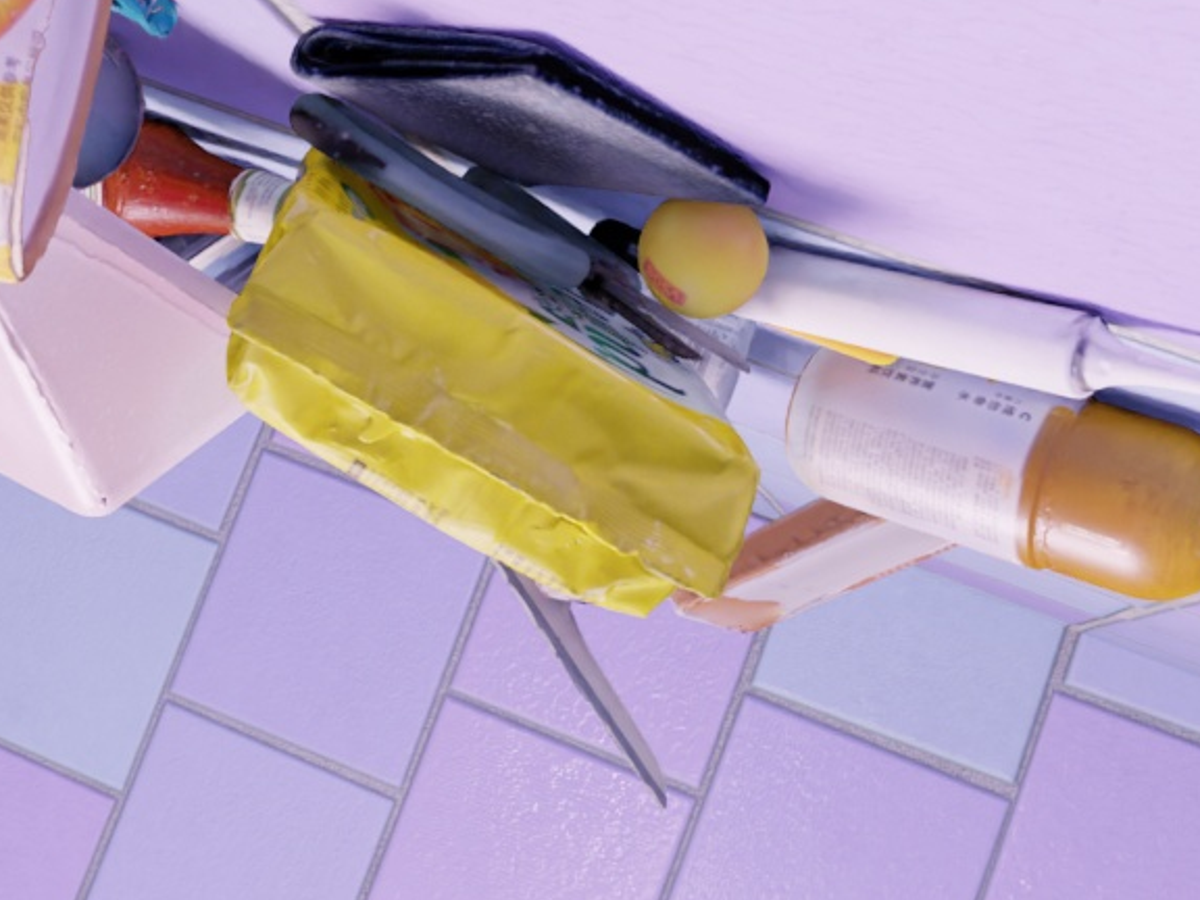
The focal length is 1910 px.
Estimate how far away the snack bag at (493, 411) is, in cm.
62.4
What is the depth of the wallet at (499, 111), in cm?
55.5
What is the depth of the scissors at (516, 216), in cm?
62.2
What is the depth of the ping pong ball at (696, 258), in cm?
58.9
